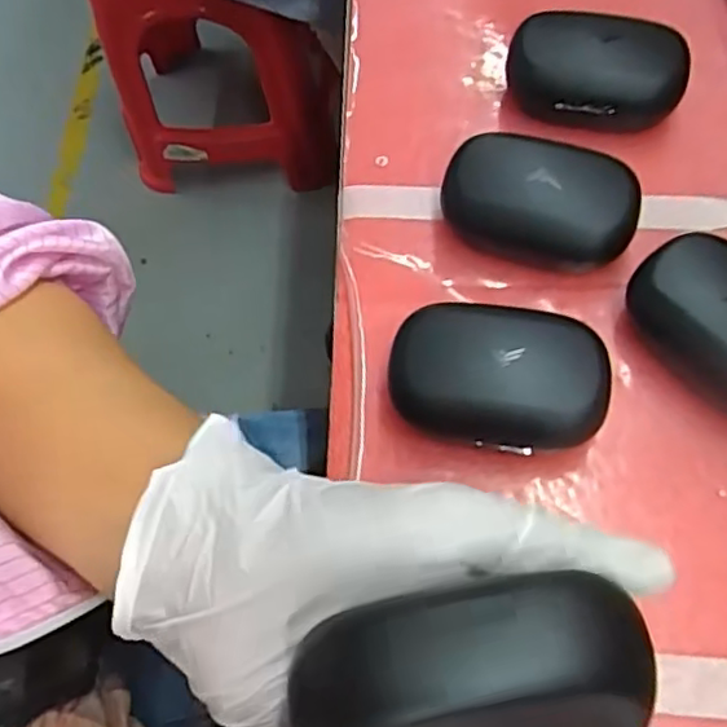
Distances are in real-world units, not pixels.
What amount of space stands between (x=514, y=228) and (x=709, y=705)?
0.645ft

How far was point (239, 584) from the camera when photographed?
7.70 inches

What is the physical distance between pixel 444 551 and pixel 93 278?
0.651 feet

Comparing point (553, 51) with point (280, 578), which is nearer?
point (280, 578)

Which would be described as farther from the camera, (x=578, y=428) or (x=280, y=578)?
(x=578, y=428)

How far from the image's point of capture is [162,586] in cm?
20.8

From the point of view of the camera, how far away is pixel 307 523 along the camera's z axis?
198 mm

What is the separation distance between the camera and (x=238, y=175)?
133.0 centimetres

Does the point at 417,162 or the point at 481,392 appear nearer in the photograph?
the point at 481,392

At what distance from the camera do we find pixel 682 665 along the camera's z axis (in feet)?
0.887

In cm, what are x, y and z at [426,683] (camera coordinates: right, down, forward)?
(1.4, 6.9, 16.5)

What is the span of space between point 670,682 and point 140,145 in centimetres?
122.1

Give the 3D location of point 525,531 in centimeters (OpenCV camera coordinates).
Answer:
(4.2, 4.4, 19.7)

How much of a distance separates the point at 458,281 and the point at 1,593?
0.733 feet

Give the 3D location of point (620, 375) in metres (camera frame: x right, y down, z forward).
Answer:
(0.110, 0.005, 0.320)

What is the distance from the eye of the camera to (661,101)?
35.3 cm

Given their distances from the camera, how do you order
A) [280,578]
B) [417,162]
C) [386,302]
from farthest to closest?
[417,162] > [386,302] > [280,578]

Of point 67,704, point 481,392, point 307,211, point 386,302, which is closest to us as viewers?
point 67,704

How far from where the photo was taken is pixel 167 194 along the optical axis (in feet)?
4.478

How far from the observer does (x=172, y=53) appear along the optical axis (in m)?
1.545

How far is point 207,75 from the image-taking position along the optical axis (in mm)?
1545

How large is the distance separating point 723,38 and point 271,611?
1.250ft

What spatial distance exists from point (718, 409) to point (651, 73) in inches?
6.39
